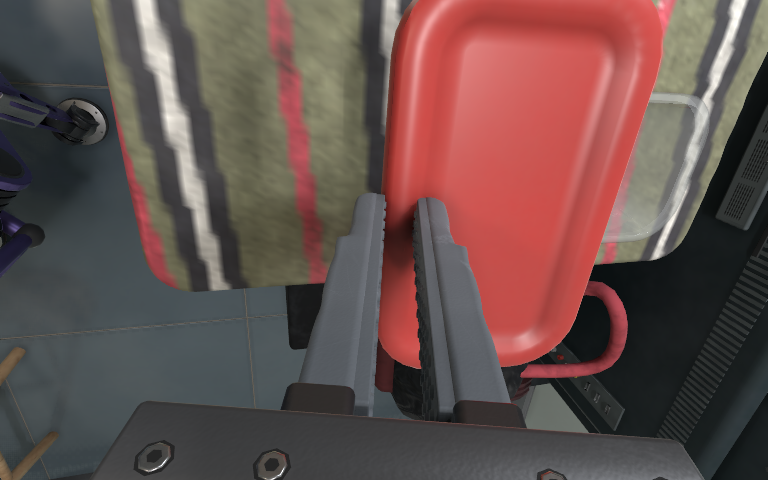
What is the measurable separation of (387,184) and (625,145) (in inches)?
3.71

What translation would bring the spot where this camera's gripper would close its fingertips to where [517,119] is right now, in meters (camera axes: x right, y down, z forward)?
(0.044, -0.035, -0.012)

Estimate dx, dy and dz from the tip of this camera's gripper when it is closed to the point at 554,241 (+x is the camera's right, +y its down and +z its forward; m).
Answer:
(0.069, 0.011, 0.015)

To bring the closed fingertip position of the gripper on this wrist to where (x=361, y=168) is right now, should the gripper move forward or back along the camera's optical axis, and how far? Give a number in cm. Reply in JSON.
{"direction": "forward", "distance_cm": 9.5}

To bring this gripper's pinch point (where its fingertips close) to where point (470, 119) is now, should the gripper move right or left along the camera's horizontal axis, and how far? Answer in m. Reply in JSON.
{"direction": "right", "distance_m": 0.026}

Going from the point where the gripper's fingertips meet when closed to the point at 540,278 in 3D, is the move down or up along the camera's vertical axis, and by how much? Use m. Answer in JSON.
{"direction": "down", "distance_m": 0.028}

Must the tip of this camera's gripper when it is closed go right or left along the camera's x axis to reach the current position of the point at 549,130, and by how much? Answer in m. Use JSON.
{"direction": "right", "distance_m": 0.057}

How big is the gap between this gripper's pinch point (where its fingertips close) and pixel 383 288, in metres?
0.03

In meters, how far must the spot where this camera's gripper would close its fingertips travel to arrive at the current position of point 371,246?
0.04

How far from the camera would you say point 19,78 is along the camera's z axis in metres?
0.80

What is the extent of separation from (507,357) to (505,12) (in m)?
0.15

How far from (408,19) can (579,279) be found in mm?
132

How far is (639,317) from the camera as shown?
545 millimetres

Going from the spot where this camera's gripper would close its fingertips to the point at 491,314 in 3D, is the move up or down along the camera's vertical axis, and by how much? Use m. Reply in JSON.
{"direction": "down", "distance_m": 0.046}

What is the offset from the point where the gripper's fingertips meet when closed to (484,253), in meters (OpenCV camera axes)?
(0.038, 0.016, 0.013)

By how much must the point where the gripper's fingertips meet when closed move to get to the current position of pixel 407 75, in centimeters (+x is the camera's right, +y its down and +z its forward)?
(0.2, -4.5, -2.7)

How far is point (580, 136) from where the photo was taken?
0.16 meters

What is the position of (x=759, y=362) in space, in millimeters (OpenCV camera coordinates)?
(372, 121, 411)

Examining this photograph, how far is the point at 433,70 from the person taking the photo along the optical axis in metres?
0.14

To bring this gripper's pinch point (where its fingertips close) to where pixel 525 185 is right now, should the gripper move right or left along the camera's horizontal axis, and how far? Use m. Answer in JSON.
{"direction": "right", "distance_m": 0.051}
